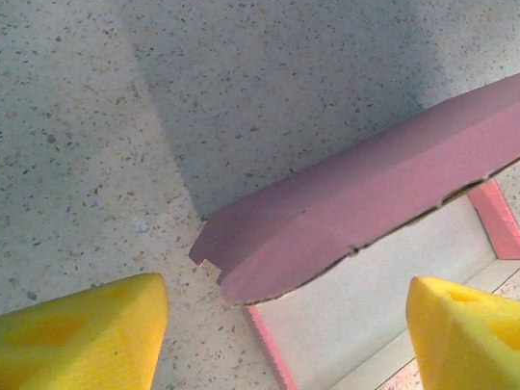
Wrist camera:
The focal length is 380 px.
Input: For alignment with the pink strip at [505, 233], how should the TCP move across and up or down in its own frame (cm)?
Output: Go 16.5 centimetres to the right and 10.5 centimetres down.
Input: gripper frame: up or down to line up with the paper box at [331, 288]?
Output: For pointing at the paper box at [331, 288], the required vertical shift in the gripper frame is down.
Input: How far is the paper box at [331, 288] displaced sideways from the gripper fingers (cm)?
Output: Approximately 3.0 centimetres to the right.
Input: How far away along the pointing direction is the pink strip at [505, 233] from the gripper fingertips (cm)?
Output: 16.0 centimetres or so.
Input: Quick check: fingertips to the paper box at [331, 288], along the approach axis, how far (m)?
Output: 0.114 metres ahead.
